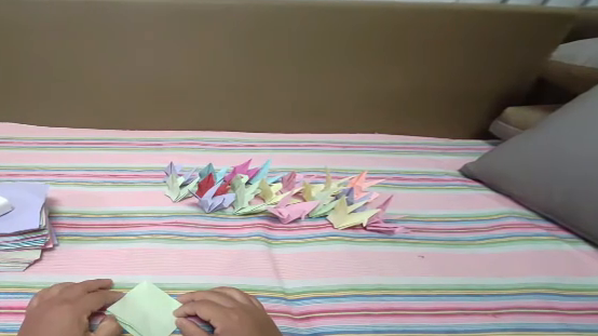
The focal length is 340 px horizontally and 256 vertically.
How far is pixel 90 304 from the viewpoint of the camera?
26.8 cm

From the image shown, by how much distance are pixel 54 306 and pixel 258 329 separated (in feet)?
0.624

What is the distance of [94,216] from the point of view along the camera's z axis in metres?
0.449

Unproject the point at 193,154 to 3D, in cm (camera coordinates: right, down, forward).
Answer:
(-21.0, -4.3, 73.0)

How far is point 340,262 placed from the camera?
50.8 centimetres

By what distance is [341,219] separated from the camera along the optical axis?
1.892 ft

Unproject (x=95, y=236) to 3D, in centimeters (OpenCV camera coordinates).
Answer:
(-25.8, 12.1, 40.2)

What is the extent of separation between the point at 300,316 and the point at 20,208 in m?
0.380

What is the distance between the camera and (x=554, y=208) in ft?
2.564

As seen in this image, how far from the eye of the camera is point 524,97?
1224 mm

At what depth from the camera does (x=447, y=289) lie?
522mm

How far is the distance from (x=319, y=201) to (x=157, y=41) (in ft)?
1.725

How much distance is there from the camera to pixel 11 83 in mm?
587

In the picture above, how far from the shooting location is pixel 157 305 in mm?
333

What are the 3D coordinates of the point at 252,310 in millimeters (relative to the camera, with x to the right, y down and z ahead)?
(-38, 184, 338)
